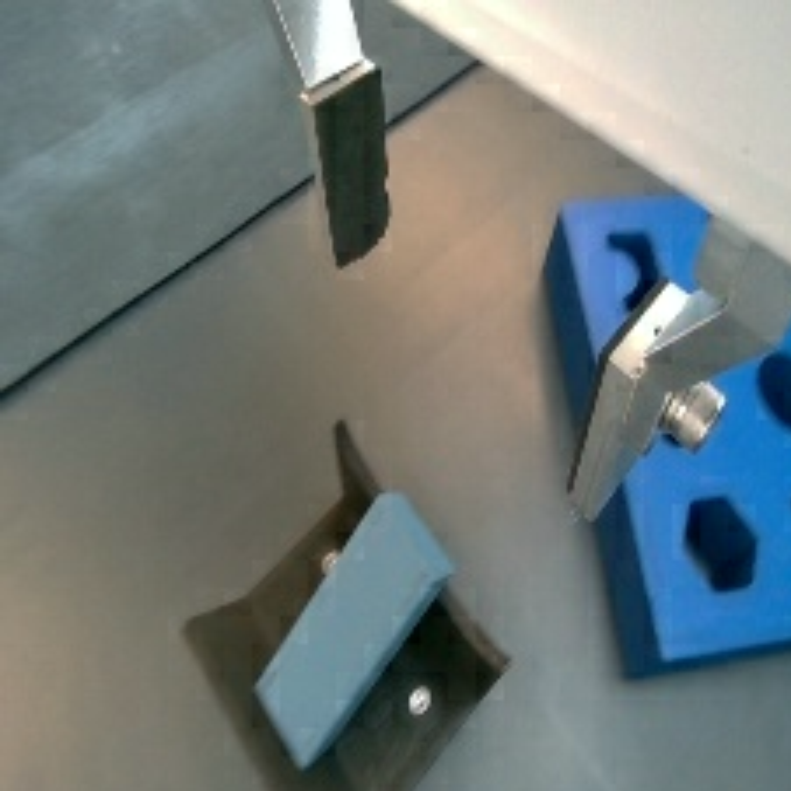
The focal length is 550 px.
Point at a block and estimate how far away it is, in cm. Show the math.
Location: (390, 568)
Endpoints: (310, 603), (389, 656)
Size in the image = √((389 − 310)² + (656 − 603)²) = 95 px
True size ≈ 4.4 cm
Distance = focal length × true size ÷ size in the image = 550 × 4.4 ÷ 95 = 25.5 cm
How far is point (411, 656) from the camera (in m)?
0.303
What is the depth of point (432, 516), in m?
0.340
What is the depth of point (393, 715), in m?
0.292
